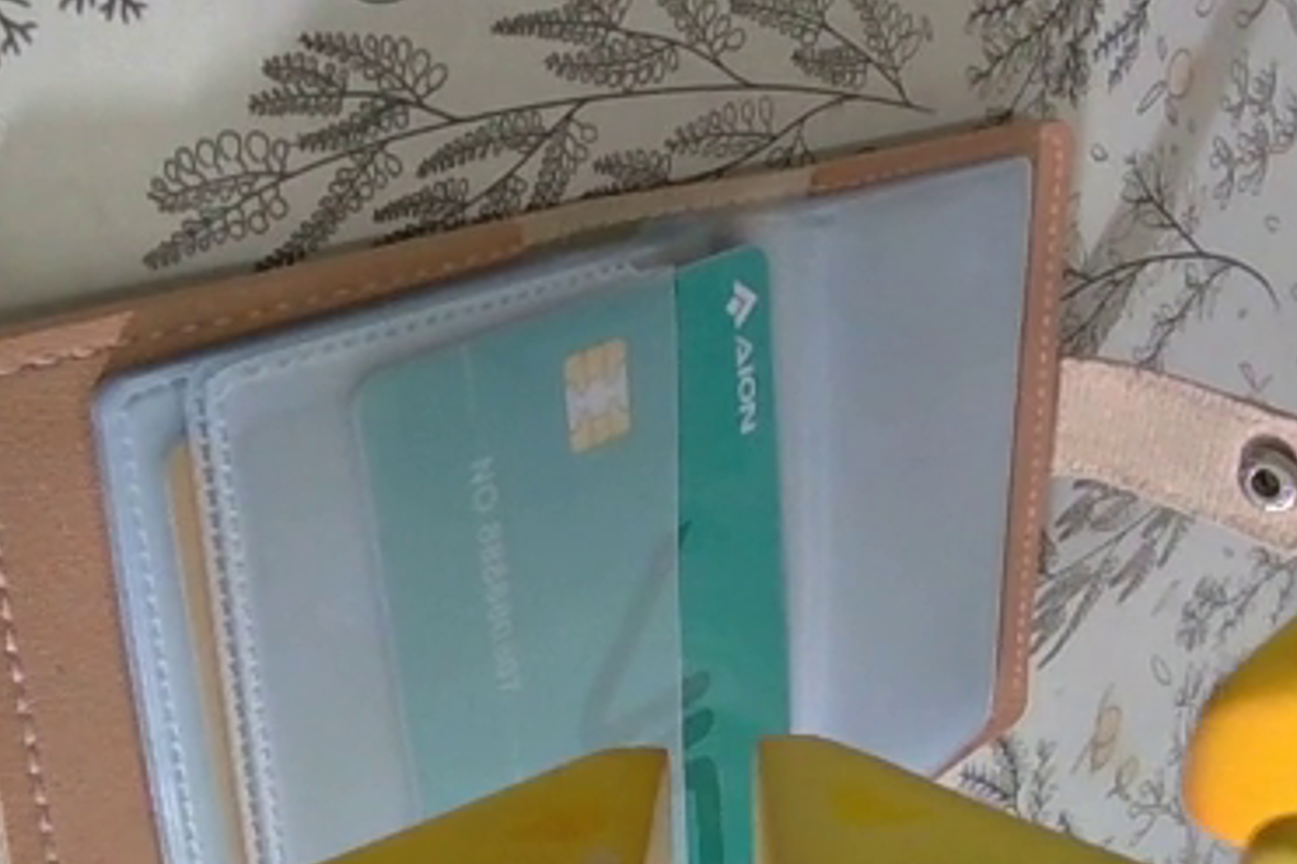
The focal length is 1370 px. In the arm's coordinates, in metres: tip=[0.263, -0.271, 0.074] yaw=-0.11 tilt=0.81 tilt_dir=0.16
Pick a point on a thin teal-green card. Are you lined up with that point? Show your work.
Thin teal-green card: pixel (526, 554)
Spot straight below the gripper: (342, 591)
Offset right in the image ≈ 0.021 m
Offset up in the image ≈ -0.003 m
Image right, in the arm's axes = (cos(yaw), sin(yaw)) = (cos(-0.11), sin(-0.11)) = (0.994, -0.110)
Image up, in the arm's axes = (-sin(yaw), cos(yaw)) = (0.110, 0.994)
Move = offset right × image right + offset up × image up = 0.021 × (0.994, -0.110) + (-0.003) × (0.110, 0.994) = (0.021, -0.005) m
New position = tip + move = (0.263, -0.271) + (0.021, -0.005) = (0.284, -0.276) m
Length of the move = √(0.021² + (-0.005)²) = 0.022 m
Lined up (within 0.02 m)? 0.022 ≥ 0.02, so no
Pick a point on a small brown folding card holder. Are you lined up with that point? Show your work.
Small brown folding card holder: pixel (12, 624)
Spot straight below the gripper: (342, 591)
Offset right in the image ≈ -0.027 m
Offset up in the image ≈ 0.004 m
Image right, in the arm's axes = (cos(yaw), sin(yaw)) = (cos(-0.11), sin(-0.11)) = (0.994, -0.110)
Image up, in the arm's axes = (-sin(yaw), cos(yaw)) = (0.110, 0.994)
Move = offset right × image right + offset up × image up = -0.027 × (0.994, -0.110) + 0.004 × (0.110, 0.994) = (-0.026, 0.007) m
New position = tip + move = (0.263, -0.271) + (-0.026, 0.007) = (0.237, -0.264) m
Length of the move = √((-0.026)² + 0.007²) = 0.027 m
Lined up (within 0.02 m)? 0.027 ≥ 0.02, so no
